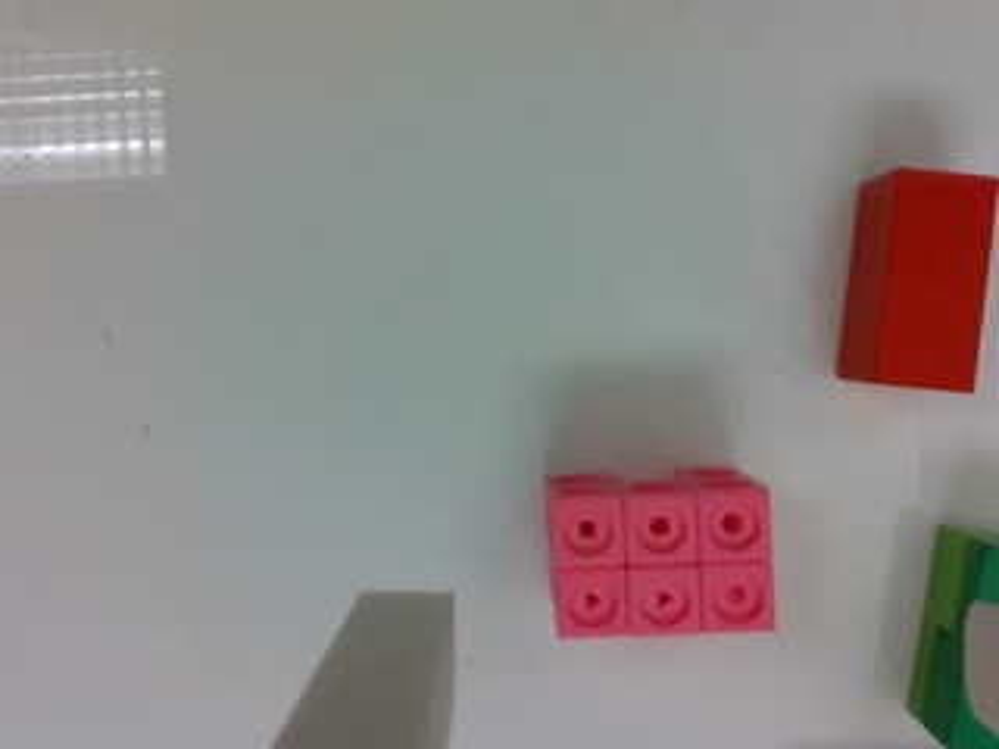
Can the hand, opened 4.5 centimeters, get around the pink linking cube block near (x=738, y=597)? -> yes
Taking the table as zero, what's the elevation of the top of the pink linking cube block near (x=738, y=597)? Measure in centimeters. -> 3.9 centimeters
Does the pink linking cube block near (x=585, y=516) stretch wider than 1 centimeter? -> yes
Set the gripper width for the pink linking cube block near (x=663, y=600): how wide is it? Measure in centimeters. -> 1.8 centimeters
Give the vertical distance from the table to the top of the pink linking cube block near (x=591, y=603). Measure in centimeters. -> 3.9 centimeters
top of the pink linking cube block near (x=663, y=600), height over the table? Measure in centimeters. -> 3.9 centimeters
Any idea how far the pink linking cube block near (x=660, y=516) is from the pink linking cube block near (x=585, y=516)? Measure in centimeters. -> 2.0 centimeters
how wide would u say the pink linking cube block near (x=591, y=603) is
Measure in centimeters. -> 1.8 centimeters
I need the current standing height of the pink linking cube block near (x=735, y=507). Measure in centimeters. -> 3.8 centimeters
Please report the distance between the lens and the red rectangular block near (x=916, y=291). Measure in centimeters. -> 26.3 centimeters
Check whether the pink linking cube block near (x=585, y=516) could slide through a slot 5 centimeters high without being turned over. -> yes
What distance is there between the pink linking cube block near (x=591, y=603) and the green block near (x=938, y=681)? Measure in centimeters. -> 11.1 centimeters
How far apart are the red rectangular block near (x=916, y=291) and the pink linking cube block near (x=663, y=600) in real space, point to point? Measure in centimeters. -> 10.9 centimeters
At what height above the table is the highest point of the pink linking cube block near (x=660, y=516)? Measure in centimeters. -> 3.8 centimeters
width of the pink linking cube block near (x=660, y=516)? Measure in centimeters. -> 1.8 centimeters
